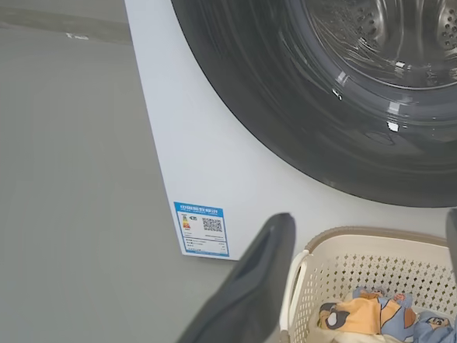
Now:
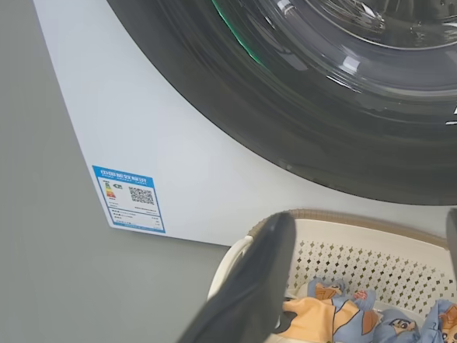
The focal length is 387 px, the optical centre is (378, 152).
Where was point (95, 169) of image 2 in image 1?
[176, 204]
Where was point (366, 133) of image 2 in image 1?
[395, 154]
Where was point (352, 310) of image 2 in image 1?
[395, 307]
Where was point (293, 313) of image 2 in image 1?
[346, 312]
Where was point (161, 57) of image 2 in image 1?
[237, 108]
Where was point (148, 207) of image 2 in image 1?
[216, 234]
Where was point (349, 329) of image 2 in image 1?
[393, 323]
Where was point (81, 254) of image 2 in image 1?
[159, 279]
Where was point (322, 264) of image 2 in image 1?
[363, 274]
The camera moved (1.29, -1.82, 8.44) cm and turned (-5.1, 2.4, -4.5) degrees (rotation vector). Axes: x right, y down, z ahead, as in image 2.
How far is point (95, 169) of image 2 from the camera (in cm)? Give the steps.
Same point in image 1: (176, 204)
Lens distortion: small
Without the rotation = (176, 204) rotated by (5.1, -2.4, 4.5) degrees = (154, 153)
Parallax in x = 154 − 95 = 59 px
Pixels from centre = 154 − 378 = -224 px
Depth = (focal length × move right − pixels from centre × move ahead) ÷ parallax = (387 × 1.29 − (-224) × 8.44) ÷ 59 = (499.23 − (-1890.56)) ÷ 59 = 2389.79 ÷ 59 = 40.5 cm
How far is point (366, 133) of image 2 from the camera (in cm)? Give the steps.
Same point in image 1: (395, 154)
Lens distortion: small
Without the rotation = (395, 154) rotated by (5.1, -2.4, 4.5) degrees = (380, 120)
Parallax in x = 380 − 366 = 14 px
Pixels from centre = 380 − 378 = 2 px
Depth = (focal length × move right − pixels from centre × move ahead) ÷ parallax = (387 × 1.29 − 2 × 8.44) ÷ 14 = (499.23 − 16.88) ÷ 14 = 482.35 ÷ 14 = 34.5 cm
